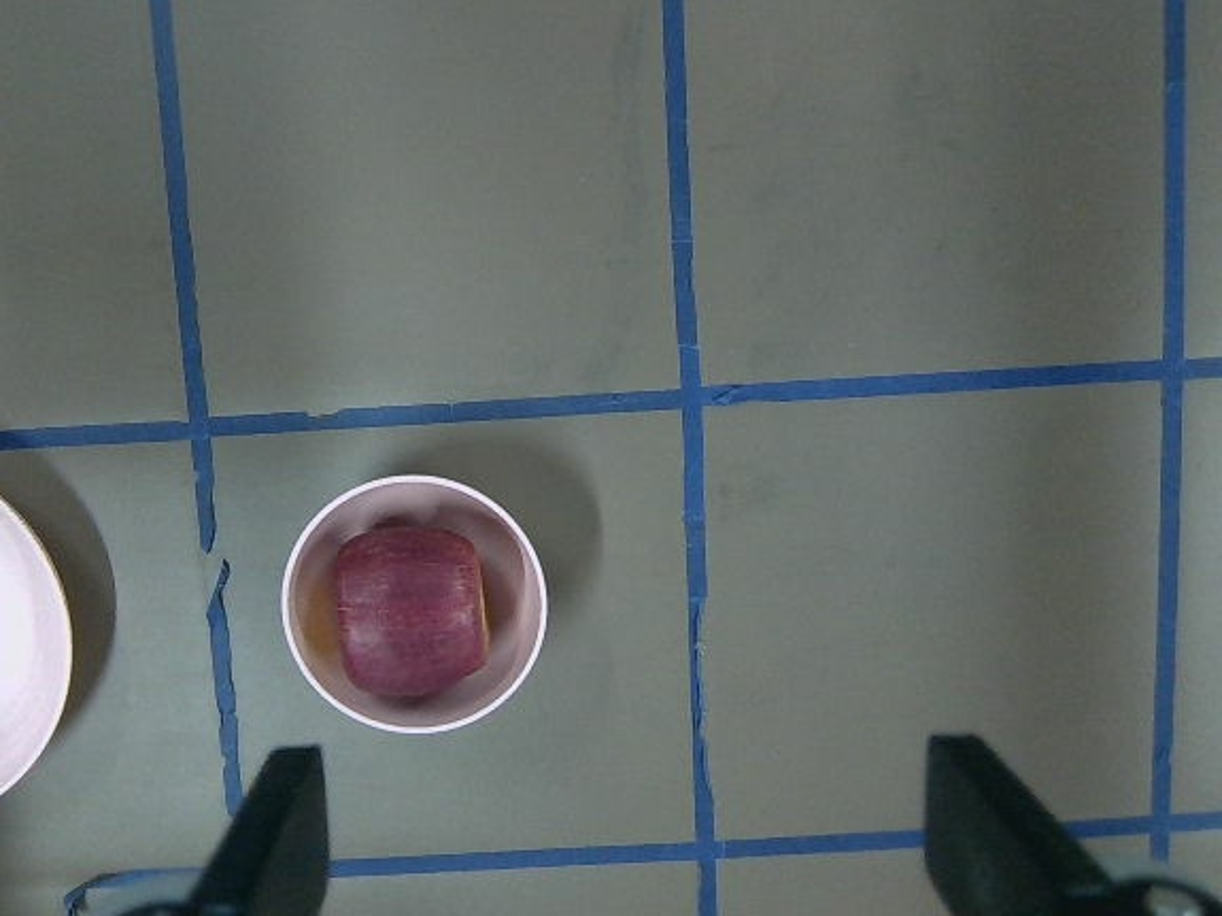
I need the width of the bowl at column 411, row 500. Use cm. The bowl at column 411, row 500: about 11.9 centimetres.
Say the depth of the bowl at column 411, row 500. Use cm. Close to 47.1 centimetres.
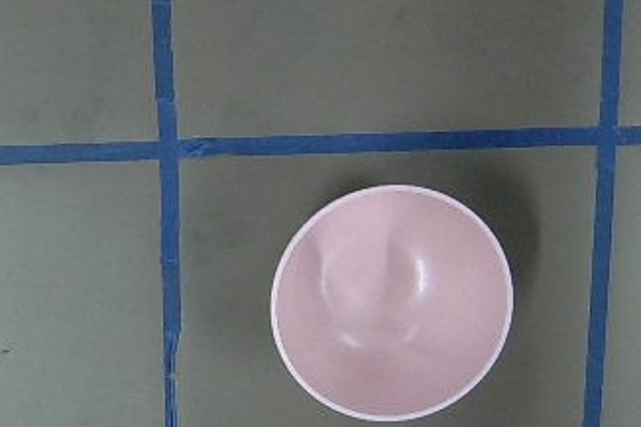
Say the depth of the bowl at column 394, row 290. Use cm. Close to 49.7 centimetres.
